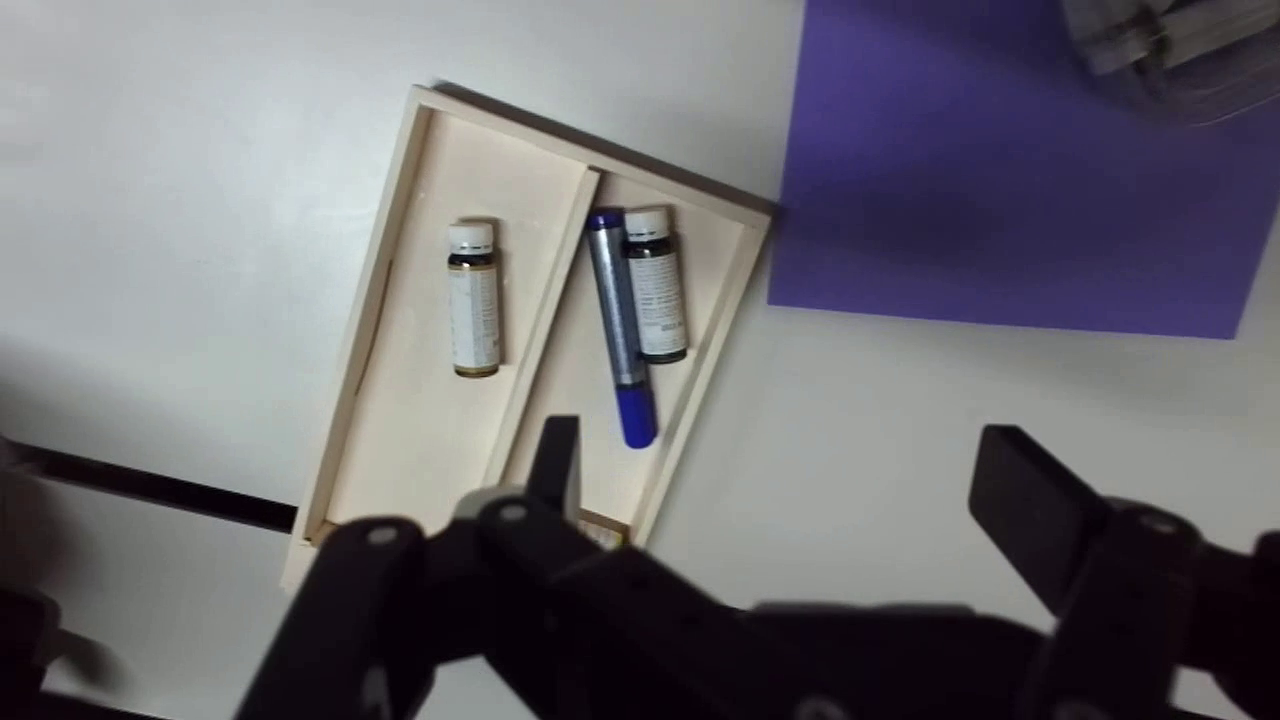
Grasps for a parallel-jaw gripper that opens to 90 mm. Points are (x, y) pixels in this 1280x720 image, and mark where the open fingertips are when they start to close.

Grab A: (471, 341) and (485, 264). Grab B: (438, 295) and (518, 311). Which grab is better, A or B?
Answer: B

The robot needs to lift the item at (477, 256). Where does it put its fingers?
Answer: [[436, 298], [520, 298]]

